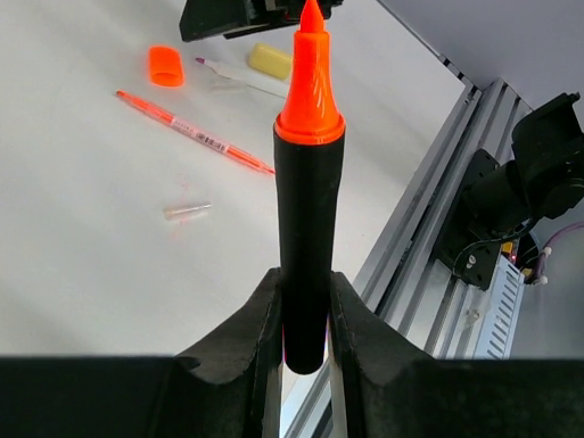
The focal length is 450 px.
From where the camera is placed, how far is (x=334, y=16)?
545mm

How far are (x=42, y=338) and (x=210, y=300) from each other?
0.100m

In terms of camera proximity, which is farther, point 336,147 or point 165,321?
point 165,321

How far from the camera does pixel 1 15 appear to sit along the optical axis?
33.6cm

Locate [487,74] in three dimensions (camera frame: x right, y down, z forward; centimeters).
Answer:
(31.1, -22.9, 68.8)

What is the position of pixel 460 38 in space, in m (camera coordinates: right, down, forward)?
(0.261, -0.280, 0.675)

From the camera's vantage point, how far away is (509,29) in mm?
635

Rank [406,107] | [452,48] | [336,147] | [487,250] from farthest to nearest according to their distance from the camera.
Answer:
[452,48] → [406,107] → [487,250] → [336,147]

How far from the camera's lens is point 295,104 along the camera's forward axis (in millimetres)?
97

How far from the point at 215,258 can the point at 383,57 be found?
1.213ft

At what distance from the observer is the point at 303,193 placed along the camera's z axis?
10.3cm

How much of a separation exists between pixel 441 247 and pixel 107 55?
34.0 centimetres

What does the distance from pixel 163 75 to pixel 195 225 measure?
5.27 inches

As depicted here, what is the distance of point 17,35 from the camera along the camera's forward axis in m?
0.334

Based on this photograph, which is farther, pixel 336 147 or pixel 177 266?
pixel 177 266

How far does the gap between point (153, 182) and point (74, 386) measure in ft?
1.015

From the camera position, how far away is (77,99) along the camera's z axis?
13.09 inches

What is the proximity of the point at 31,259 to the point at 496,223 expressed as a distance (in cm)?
41.5

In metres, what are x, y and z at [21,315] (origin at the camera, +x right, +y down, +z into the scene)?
(-0.151, 0.054, 0.253)

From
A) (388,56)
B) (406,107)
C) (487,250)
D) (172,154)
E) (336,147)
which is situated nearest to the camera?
(336,147)

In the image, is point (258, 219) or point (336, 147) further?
point (258, 219)

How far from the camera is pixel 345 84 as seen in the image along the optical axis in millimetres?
493

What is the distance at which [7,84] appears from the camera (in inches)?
12.33
